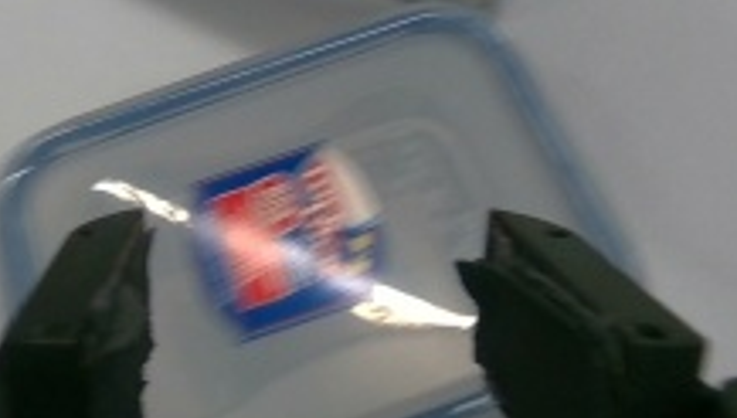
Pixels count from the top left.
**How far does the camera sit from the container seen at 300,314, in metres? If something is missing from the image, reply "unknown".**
0.150 meters

